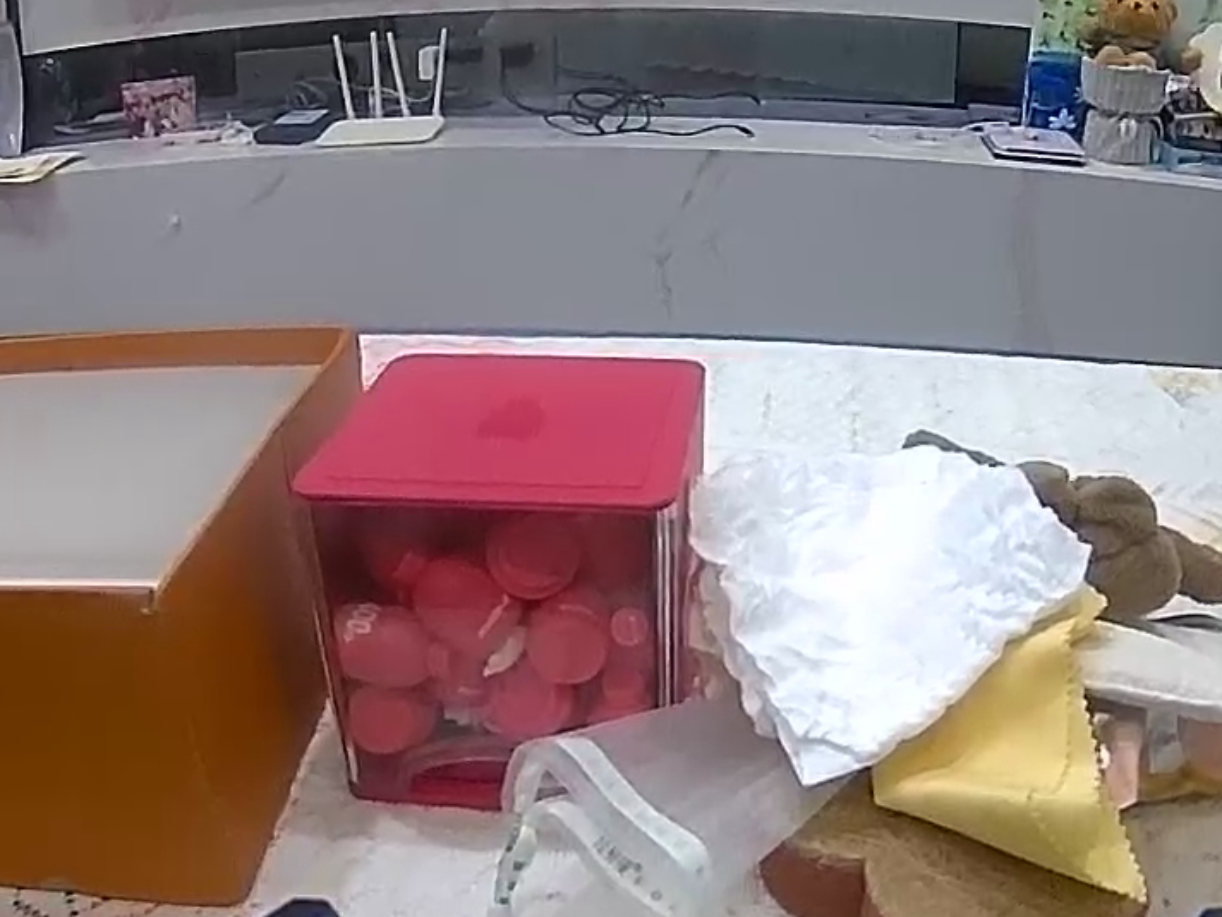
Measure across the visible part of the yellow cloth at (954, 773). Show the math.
Actual size ≈ 7.0 cm
Endpoints: (870, 788), (1097, 750)
Size in the image = √((1097 − 870)² + (788 − 750)²) = 230 px
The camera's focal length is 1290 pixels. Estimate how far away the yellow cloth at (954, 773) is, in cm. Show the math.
Distance = focal length × actual size ÷ size in the image = 1290 × 7.0 ÷ 230 = 39.3 cm
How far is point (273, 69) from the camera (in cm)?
204.9
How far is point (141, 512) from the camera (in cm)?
54.3
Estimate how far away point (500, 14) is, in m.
2.027
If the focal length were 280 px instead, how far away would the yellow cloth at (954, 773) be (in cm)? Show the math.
Distance = focal length × actual size ÷ size in the image = 280 × 7.0 ÷ 230 = 8.5 cm
